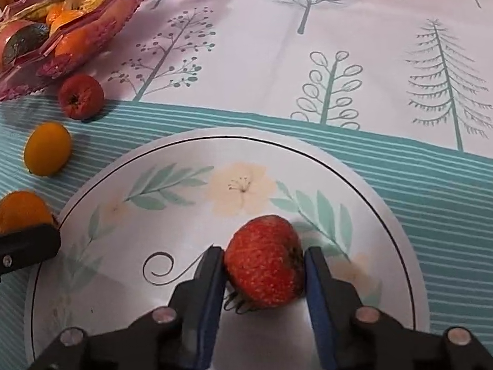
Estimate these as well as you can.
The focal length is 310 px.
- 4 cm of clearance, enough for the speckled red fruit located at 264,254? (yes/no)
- yes
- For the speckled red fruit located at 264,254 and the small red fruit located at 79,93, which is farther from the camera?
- Farther: the small red fruit
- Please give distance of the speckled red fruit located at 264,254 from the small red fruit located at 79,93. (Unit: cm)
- Around 16.9 cm.
